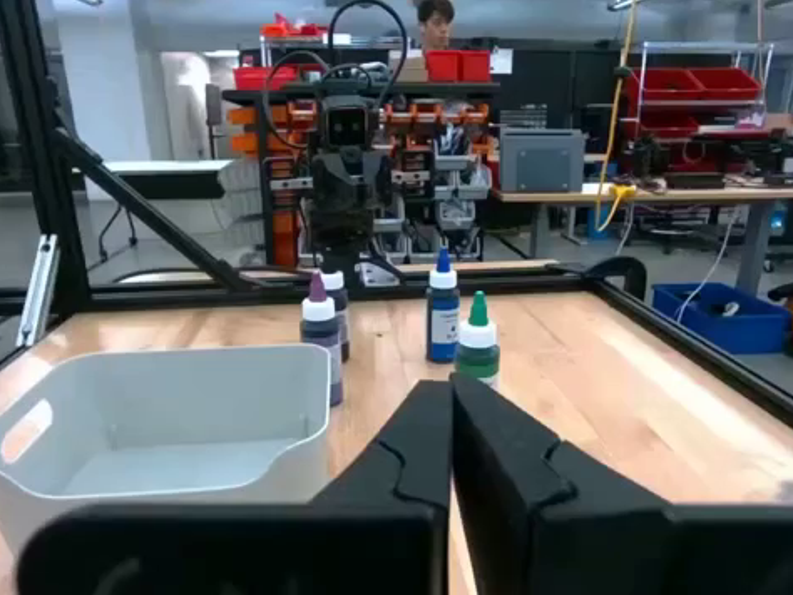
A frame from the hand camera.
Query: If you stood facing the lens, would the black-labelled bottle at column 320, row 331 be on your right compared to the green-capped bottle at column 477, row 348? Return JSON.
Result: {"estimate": "yes"}
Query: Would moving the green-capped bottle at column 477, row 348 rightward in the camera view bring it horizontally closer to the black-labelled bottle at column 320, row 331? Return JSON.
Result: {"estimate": "no"}
